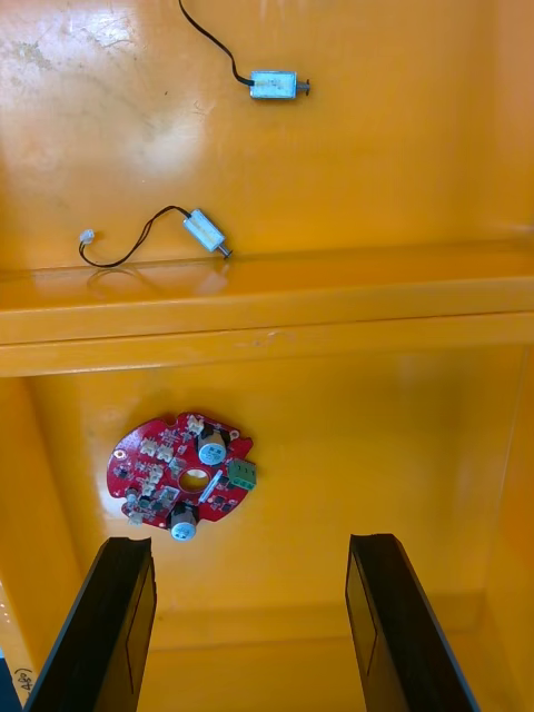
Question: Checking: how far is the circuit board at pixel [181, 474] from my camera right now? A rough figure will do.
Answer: 27 cm

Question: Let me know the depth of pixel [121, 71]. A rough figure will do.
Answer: 21 cm

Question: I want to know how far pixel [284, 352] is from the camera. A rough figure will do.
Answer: 19 cm

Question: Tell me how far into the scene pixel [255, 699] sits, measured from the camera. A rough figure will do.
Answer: 32 cm

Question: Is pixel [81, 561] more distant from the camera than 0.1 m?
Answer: Yes

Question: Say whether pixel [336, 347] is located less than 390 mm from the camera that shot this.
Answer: Yes

